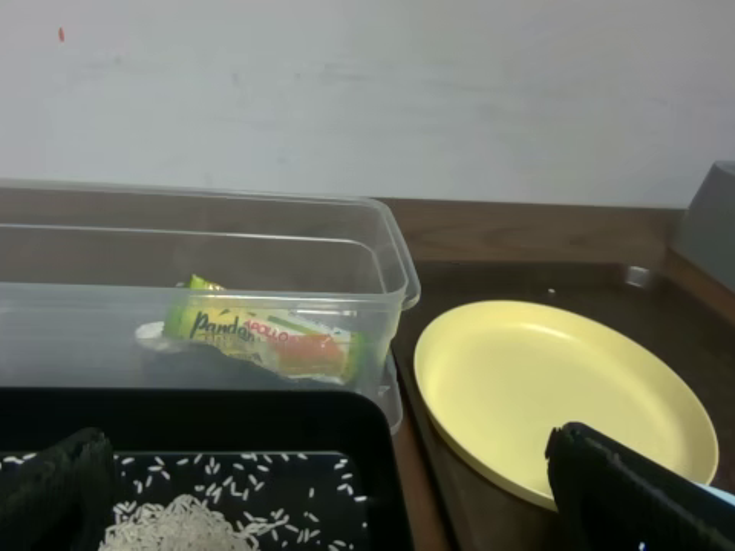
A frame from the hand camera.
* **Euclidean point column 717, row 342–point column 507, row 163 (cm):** 29.7
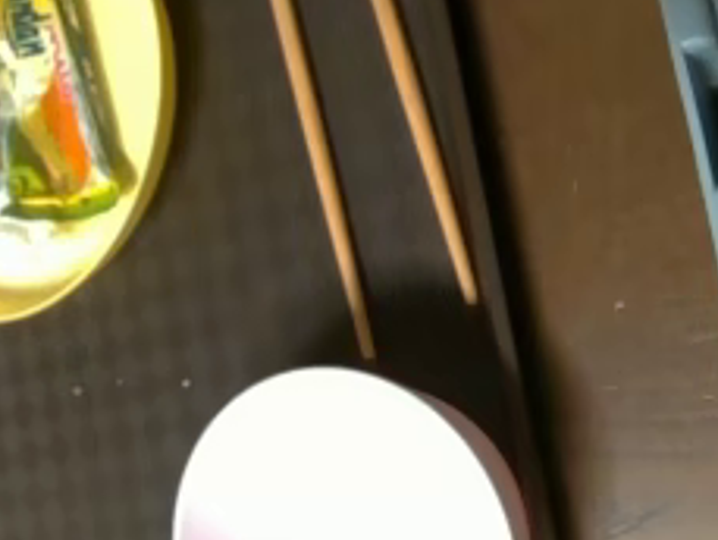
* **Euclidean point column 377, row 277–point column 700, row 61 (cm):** 16.3
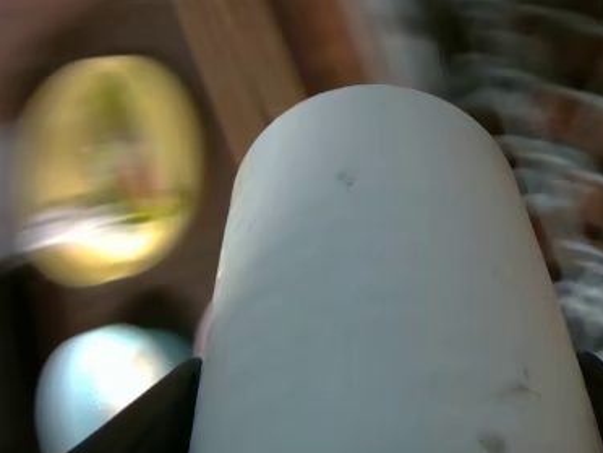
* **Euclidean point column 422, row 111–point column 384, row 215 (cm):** 3.2
